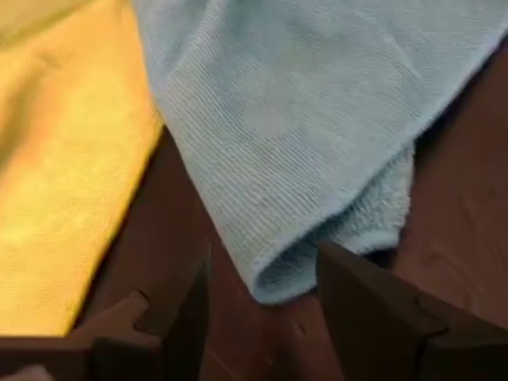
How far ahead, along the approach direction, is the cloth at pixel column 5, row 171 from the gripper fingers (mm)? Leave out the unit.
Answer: 116
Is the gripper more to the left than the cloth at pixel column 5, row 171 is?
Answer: nope
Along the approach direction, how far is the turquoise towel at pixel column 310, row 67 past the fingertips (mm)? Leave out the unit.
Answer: 90
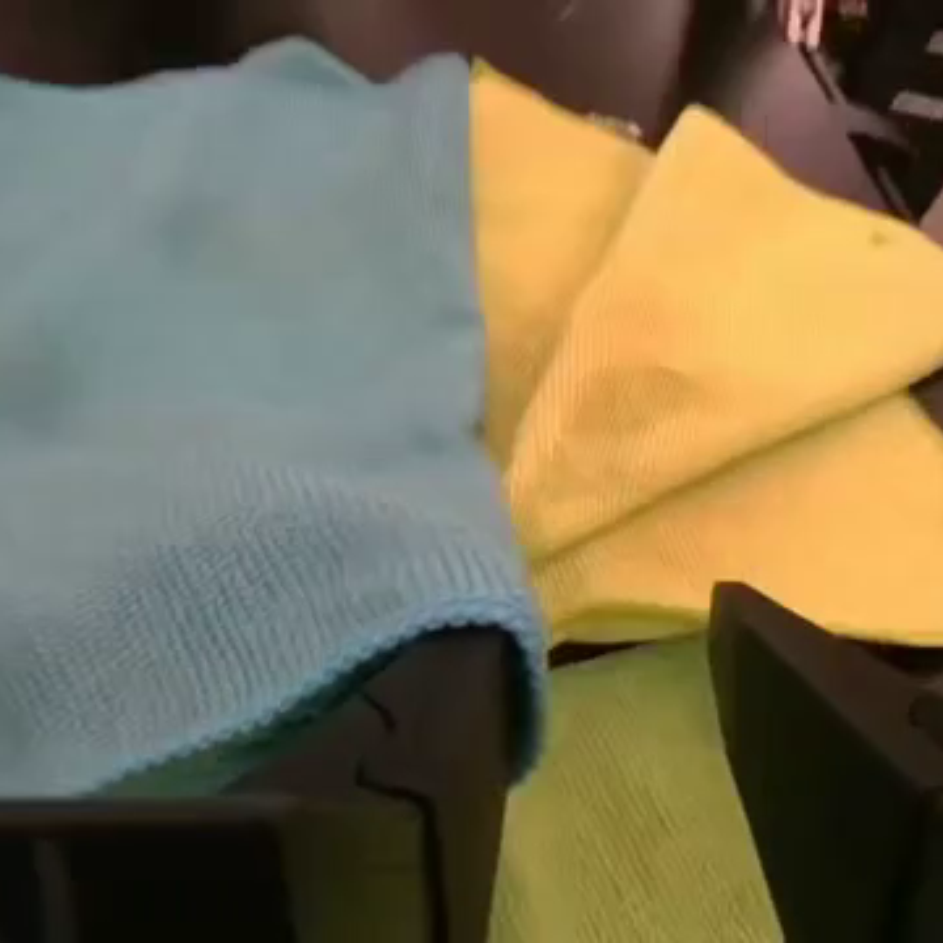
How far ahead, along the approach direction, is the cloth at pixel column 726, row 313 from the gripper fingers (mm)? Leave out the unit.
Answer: 173
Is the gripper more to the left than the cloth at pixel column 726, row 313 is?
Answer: yep
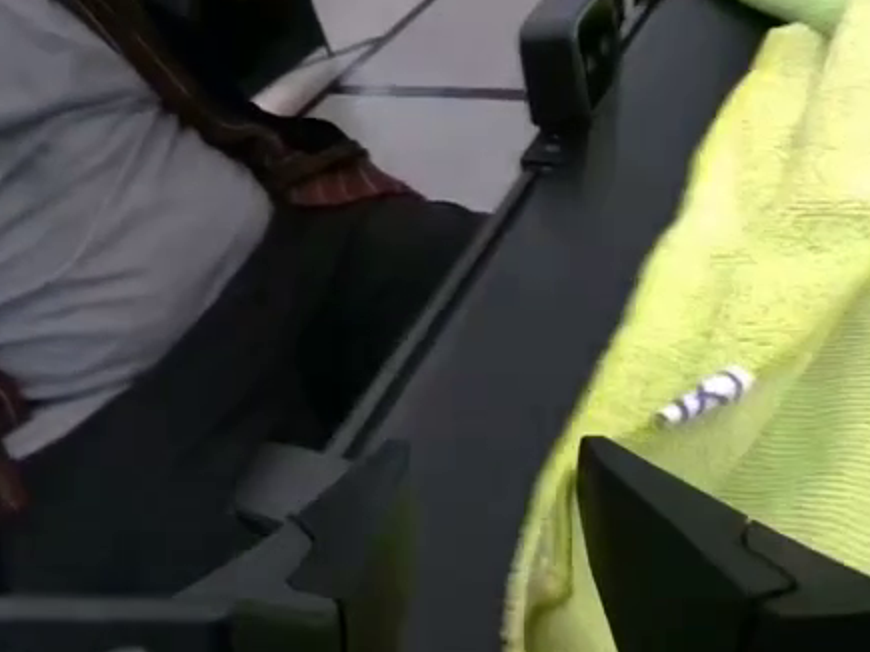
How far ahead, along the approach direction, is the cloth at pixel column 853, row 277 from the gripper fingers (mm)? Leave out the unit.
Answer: 88
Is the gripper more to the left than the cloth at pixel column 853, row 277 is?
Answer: yep
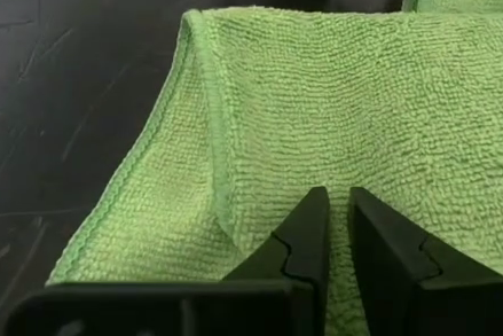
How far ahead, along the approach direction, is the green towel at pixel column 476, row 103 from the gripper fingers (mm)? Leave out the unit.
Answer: 27
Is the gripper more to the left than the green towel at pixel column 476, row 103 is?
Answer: yep
